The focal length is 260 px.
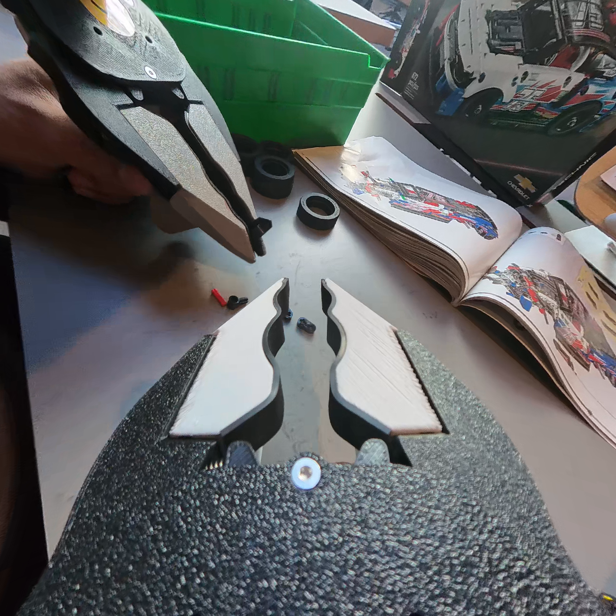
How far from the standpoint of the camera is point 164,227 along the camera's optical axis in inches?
7.19

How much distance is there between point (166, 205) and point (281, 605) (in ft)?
0.63

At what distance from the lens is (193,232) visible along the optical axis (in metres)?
0.22

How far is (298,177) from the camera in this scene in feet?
1.00

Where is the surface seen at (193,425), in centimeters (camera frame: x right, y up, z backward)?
(-2.8, -2.9, -6.4)

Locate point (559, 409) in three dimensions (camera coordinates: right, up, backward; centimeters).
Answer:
(21.4, -8.6, -22.0)

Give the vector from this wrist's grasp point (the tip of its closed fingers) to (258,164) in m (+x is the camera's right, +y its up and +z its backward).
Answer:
(-0.049, 0.129, -0.104)

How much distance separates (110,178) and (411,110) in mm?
620

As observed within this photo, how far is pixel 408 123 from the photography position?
502 mm

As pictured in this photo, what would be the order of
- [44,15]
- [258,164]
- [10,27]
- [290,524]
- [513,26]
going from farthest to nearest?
[513,26], [10,27], [258,164], [44,15], [290,524]

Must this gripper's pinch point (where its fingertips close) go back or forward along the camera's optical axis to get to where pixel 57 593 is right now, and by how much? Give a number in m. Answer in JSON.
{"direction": "back", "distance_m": 0.113}

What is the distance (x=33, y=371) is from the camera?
0.455 ft

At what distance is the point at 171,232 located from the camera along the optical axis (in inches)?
7.26

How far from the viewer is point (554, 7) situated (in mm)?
359

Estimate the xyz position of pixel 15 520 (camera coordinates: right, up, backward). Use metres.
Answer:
(-0.132, -0.096, -0.116)

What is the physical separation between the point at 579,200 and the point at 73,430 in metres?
0.55

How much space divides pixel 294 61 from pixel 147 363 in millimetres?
296

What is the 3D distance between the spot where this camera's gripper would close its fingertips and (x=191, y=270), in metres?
0.10

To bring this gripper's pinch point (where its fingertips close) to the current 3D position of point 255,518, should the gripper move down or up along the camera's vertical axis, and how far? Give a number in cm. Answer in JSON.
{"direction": "down", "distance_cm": 5.1}

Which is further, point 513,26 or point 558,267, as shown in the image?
point 513,26

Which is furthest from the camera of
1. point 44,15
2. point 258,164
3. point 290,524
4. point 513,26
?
point 513,26

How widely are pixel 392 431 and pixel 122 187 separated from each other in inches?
8.53

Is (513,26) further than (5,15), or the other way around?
(513,26)

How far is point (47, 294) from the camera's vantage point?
0.16 m

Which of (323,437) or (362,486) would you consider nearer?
(362,486)

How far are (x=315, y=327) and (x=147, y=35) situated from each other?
0.20 m

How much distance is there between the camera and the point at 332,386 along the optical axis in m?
0.08
